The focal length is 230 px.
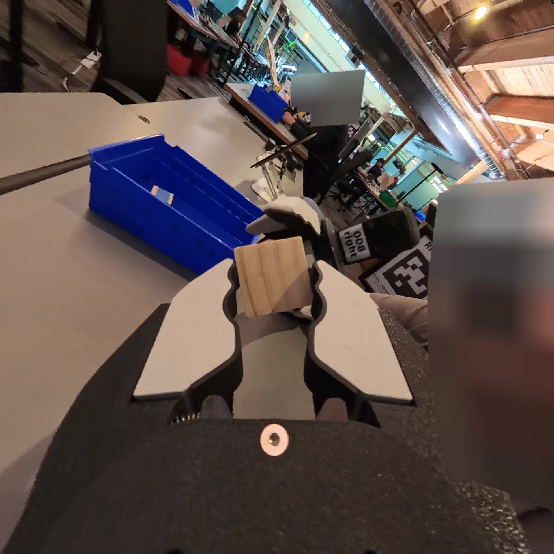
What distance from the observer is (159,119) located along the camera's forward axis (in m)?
0.823

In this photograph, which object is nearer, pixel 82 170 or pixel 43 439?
pixel 43 439

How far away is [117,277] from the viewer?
13.57 inches

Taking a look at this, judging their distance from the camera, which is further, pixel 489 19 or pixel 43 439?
pixel 489 19

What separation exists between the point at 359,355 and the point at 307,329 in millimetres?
498

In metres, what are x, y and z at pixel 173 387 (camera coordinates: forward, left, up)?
(0.063, 0.028, -0.030)

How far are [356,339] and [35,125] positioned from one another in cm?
65.2

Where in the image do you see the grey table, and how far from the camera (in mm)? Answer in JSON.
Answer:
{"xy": [54, 299], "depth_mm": 279}

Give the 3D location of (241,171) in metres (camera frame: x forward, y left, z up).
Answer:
(1.014, 0.154, 0.460)

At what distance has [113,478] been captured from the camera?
0.043m

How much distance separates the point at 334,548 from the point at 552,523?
1.250ft

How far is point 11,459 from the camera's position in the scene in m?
0.193

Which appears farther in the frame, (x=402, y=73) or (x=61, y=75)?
(x=402, y=73)

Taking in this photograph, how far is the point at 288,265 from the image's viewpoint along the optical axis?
125 mm

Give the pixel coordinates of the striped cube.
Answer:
(162,190)

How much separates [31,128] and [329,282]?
0.614 meters

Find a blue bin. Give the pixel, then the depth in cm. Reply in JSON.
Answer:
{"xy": [168, 222], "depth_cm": 37.7}

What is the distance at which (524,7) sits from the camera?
305.7cm

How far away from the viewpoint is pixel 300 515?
4.0cm

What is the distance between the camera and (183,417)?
0.064 m
